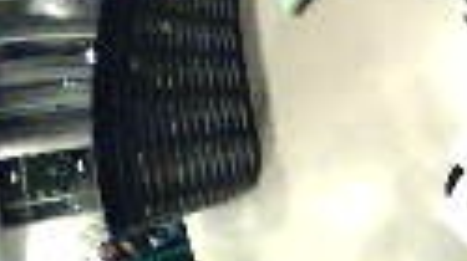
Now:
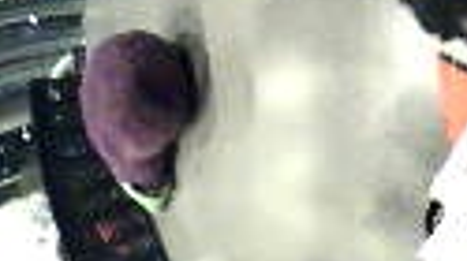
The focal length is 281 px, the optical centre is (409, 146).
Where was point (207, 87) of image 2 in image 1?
out of view
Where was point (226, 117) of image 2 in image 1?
out of view
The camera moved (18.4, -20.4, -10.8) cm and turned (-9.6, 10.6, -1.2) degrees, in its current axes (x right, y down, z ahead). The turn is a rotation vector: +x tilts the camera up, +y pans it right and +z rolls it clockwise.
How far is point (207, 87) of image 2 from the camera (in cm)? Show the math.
Same point in image 1: out of view, so can't triangulate
Estimated depth ≈ 15.6 cm
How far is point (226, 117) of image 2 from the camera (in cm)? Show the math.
Same point in image 1: out of view, so can't triangulate
Estimated depth ≈ 15.2 cm
